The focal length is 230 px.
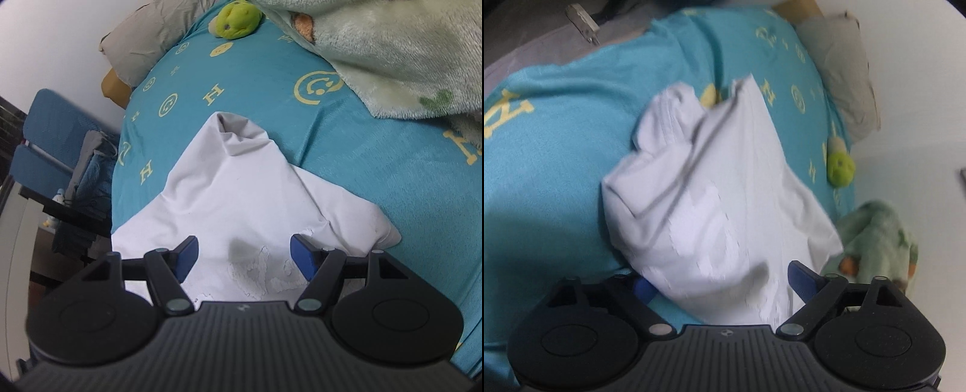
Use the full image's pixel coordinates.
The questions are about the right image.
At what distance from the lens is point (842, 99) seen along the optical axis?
89.6 cm

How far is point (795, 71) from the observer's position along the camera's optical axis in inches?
21.94

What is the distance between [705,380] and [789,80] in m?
0.605

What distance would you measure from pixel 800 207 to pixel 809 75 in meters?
0.705

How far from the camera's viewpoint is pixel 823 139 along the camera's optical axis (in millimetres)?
673

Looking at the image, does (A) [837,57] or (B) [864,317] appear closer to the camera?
(B) [864,317]

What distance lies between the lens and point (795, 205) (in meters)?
0.278

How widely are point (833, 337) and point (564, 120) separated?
184 mm

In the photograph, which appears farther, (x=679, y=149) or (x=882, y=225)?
(x=882, y=225)

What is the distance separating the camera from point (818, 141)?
0.594 metres

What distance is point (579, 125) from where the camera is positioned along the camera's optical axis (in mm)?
122

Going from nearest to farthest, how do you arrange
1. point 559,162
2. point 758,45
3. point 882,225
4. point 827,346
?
1. point 827,346
2. point 559,162
3. point 758,45
4. point 882,225

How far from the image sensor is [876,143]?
122.4cm

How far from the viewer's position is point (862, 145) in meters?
1.282

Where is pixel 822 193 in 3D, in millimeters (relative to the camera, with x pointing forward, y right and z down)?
(570, 260, -41)

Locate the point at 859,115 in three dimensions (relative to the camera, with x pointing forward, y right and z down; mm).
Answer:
(940, 687, -480)

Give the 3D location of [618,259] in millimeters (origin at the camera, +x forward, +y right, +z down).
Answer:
(136, -73, 34)

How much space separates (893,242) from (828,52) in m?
0.887

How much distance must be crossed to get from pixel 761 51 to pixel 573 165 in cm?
43.1

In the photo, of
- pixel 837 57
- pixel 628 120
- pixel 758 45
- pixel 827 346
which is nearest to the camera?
pixel 827 346

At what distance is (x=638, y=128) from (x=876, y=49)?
52.64 inches

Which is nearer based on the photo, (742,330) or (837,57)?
(742,330)

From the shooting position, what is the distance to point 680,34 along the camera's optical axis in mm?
209
